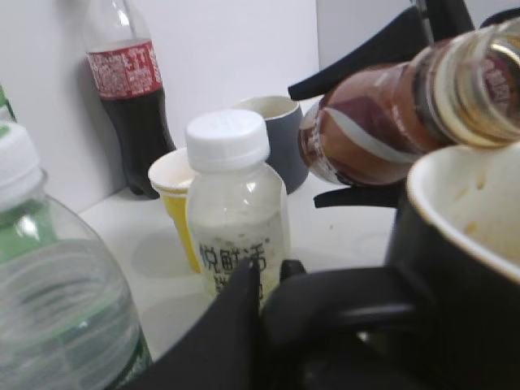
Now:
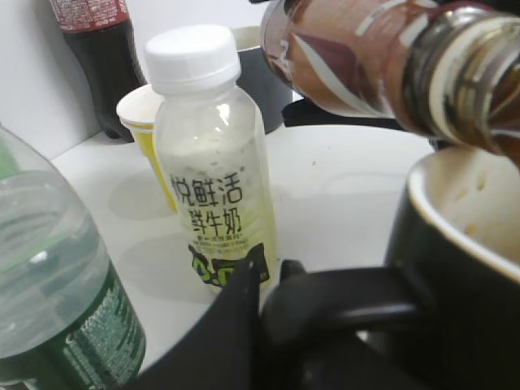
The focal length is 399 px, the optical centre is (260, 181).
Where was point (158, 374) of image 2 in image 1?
on the gripper
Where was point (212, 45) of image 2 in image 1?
[246, 130]
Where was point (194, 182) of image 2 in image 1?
[222, 251]
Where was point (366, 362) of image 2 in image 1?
on the gripper
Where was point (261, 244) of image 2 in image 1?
hidden
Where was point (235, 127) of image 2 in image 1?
[262, 202]
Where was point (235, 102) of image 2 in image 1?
[263, 179]
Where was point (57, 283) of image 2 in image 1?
[96, 350]
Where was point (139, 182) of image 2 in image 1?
[161, 240]
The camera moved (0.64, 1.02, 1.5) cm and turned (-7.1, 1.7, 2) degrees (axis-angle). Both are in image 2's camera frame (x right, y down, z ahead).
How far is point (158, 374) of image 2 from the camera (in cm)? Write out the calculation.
In image 1: it moves with the camera, so can't triangulate
Depth ≈ 6.3 cm
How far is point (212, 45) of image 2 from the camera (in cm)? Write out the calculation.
In image 1: (246, 130)
Lens distortion: small
With the camera's turn undone = (246, 130) rotated by (7.1, -1.7, -2) degrees = (231, 79)
Disparity in y = 79 − 45 = 34 px
Pixels from centre = 79 − 181 = -102 px
Depth = (focal length × move down − pixels from centre × move ahead) ÷ disparity = (399 × 1.02 − (-102) × 1.5) ÷ 34 = (406.98 − (-153)) ÷ 34 = 559.98 ÷ 34 = 16.5 cm
